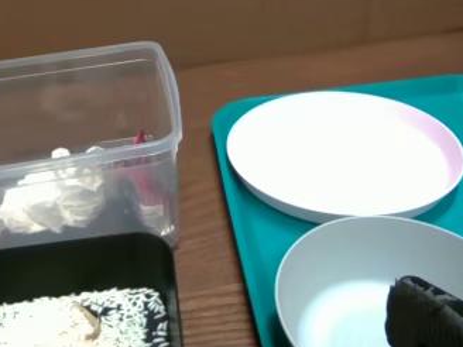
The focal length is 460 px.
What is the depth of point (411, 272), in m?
0.260
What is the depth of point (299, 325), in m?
0.256
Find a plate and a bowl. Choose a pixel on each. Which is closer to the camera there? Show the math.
Plate: at (338, 153), depth ≈ 39.9 cm
Bowl: at (355, 287), depth ≈ 27.2 cm
Compare the depths: 27.2 < 39.9
Closer to the camera: bowl
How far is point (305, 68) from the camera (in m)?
0.571
